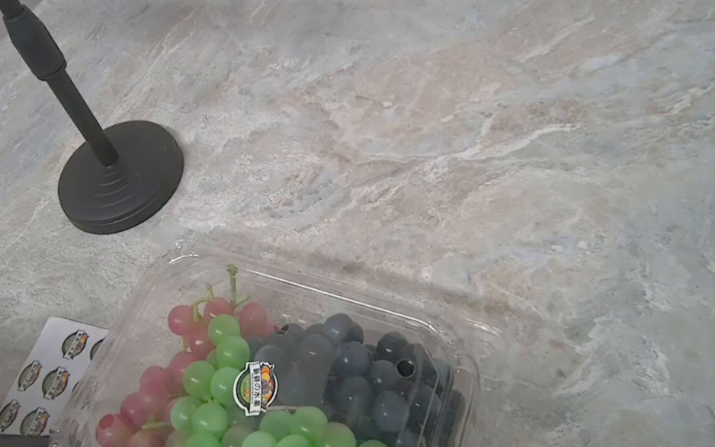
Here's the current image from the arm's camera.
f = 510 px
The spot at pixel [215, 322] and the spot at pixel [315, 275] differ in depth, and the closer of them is the spot at pixel [215, 322].
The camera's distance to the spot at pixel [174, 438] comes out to 25 cm.
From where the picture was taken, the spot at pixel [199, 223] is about 41 cm away.
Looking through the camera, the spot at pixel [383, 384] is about 26 cm away.
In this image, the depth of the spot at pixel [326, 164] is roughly 43 cm.
